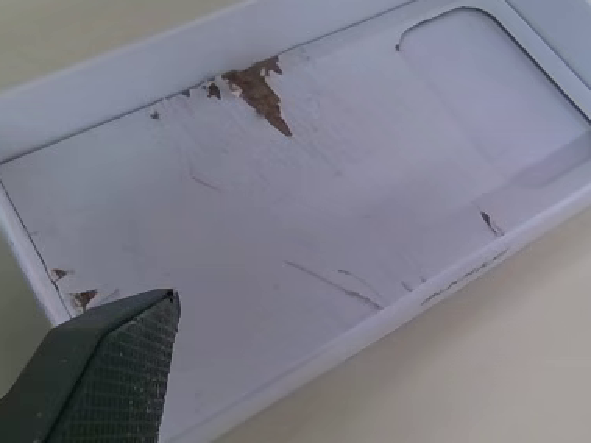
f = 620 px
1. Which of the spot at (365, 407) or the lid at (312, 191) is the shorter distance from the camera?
The closer one is the spot at (365, 407).
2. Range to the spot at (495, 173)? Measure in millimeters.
Somewhere near 223 millimeters.
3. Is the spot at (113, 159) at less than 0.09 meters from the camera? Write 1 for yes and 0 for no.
0
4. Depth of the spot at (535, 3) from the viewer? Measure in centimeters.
Close to 25.8 centimeters.
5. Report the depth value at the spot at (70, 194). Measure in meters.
The spot at (70, 194) sits about 0.202 meters away.
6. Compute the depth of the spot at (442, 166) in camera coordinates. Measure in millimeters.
Maybe 222 millimeters.
